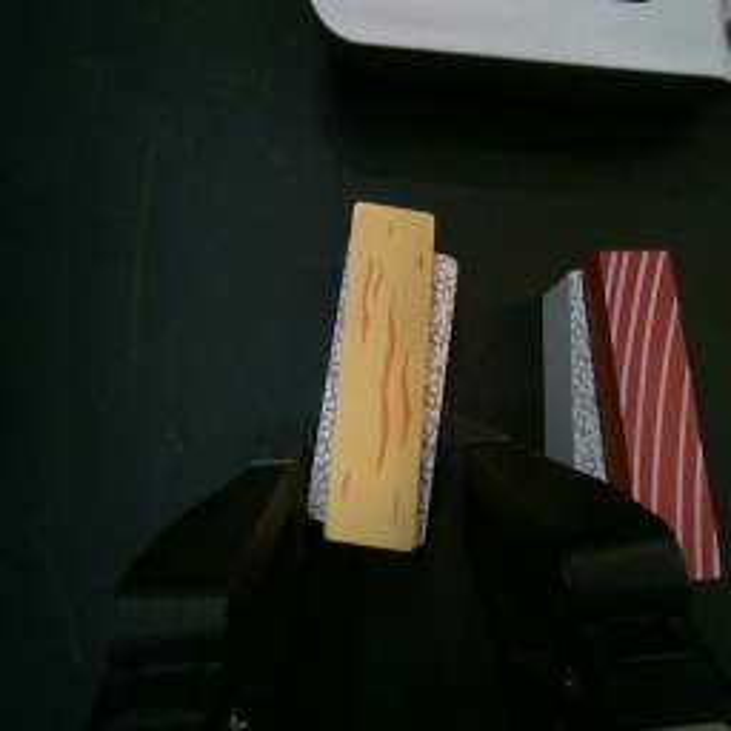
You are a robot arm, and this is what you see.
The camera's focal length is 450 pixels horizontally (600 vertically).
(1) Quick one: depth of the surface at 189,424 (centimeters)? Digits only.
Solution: 14.8
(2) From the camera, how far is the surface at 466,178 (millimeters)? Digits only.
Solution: 165
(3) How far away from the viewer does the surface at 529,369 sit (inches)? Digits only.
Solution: 6.1
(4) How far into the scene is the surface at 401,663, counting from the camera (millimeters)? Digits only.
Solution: 141
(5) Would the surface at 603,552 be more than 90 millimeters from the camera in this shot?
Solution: no
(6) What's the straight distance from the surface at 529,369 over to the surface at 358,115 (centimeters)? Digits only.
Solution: 9.3
